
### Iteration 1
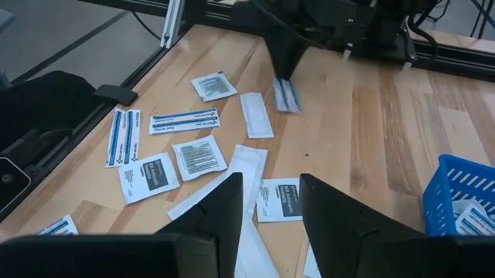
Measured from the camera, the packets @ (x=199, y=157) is 29.4 centimetres away.

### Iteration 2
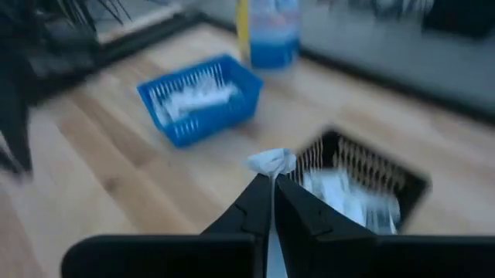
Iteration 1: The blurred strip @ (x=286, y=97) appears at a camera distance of 37.7 centimetres.
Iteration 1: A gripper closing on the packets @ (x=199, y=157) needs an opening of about 5.2 centimetres.
